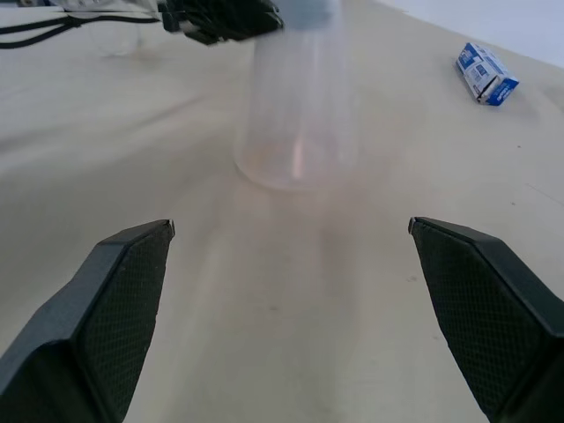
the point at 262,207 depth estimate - 25.5 cm
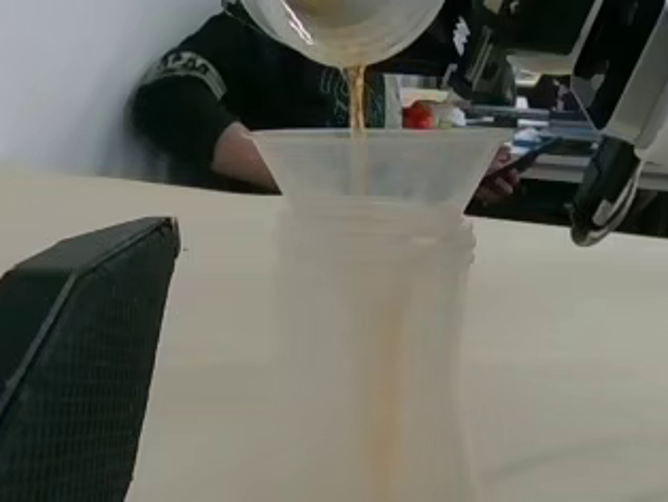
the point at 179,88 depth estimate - 105.5 cm
